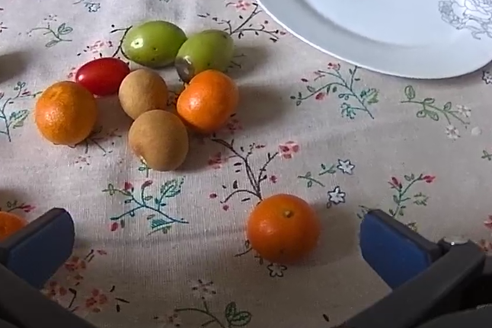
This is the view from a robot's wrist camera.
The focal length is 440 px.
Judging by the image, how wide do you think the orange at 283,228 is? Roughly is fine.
3 centimeters.

